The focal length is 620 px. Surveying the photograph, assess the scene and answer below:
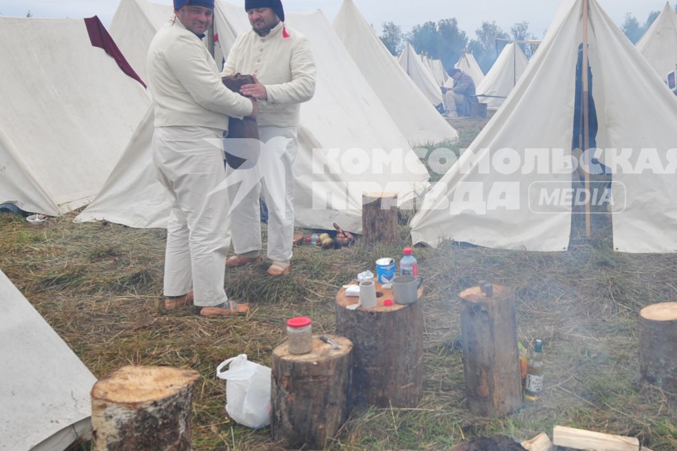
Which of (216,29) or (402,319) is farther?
(216,29)

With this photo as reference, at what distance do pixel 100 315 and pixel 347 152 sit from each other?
292cm

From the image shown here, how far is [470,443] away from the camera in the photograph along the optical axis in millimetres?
2025

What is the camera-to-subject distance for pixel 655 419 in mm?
2370

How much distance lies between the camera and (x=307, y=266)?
4494mm

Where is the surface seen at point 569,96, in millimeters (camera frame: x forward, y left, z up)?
(4514, -1786, 998)

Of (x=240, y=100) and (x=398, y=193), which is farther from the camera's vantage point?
(x=398, y=193)

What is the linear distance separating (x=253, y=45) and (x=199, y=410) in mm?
2419

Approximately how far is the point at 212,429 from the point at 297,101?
216cm

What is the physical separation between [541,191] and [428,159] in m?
4.04

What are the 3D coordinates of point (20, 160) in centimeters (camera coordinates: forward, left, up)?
(636, 292, 63)

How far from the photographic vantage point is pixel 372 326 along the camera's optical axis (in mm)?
2568

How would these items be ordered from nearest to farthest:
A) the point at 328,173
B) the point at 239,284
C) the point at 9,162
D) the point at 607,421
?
the point at 607,421
the point at 239,284
the point at 328,173
the point at 9,162

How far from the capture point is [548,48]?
4482 millimetres

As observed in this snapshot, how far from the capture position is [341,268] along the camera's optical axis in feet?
14.6

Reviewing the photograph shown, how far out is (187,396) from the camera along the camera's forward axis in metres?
2.13

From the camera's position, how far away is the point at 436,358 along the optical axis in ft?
10.2

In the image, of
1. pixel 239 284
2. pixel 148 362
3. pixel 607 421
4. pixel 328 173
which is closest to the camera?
pixel 607 421

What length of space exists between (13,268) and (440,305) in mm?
3090

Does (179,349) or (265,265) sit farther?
(265,265)

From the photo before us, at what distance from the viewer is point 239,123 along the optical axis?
155 inches

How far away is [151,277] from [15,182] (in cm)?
269

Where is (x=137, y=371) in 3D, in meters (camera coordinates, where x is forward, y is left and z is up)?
(2.25, 0.65, -0.48)
